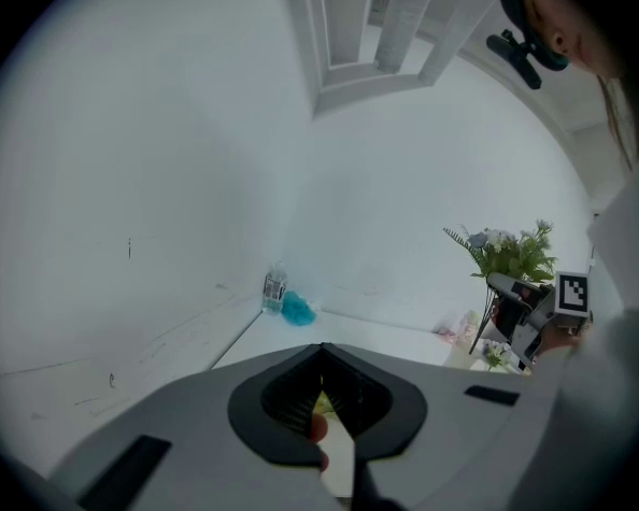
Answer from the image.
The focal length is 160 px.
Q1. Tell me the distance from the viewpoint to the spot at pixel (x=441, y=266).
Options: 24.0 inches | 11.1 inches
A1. 24.0 inches

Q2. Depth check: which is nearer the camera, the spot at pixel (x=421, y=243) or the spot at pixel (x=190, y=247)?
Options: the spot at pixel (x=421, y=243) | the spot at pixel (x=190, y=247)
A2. the spot at pixel (x=190, y=247)

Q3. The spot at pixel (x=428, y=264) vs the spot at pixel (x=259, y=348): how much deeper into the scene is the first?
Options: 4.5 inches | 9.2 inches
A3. 9.2 inches

